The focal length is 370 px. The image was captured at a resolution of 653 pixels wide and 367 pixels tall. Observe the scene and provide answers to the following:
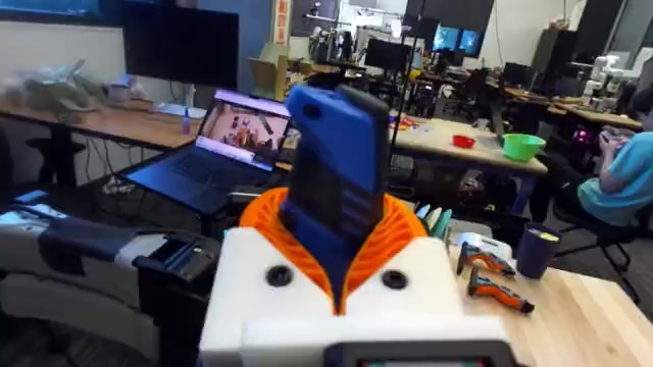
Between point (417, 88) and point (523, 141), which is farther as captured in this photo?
point (417, 88)

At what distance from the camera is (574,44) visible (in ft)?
17.863

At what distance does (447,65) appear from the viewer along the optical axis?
5.773 metres

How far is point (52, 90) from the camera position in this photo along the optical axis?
1687 mm

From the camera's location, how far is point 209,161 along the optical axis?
3.532ft

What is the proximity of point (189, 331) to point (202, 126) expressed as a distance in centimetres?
92.0

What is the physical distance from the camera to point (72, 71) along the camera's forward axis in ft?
5.890

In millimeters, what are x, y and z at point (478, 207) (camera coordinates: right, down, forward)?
(1202, 241, 3057)

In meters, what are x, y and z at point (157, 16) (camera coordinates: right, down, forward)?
(-0.807, -0.752, 1.733)

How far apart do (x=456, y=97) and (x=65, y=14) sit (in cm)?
469.7

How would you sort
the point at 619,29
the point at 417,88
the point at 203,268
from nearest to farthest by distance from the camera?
the point at 203,268 < the point at 417,88 < the point at 619,29

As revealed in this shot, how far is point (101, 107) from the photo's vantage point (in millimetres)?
1837

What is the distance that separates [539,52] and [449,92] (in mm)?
1572

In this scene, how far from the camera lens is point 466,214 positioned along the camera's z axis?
2811mm

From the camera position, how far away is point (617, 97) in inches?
187.88

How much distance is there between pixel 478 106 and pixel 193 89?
402.4cm

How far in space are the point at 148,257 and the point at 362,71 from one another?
500.6 cm

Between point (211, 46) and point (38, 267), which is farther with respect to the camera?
point (211, 46)

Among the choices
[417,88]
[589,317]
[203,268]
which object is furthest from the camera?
[417,88]

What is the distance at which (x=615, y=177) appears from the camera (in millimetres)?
2275

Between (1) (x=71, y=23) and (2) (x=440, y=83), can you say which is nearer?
(1) (x=71, y=23)

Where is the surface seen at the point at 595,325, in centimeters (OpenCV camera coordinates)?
(49.2, 27.6, 69.4)

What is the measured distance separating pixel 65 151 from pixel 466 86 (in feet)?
15.971
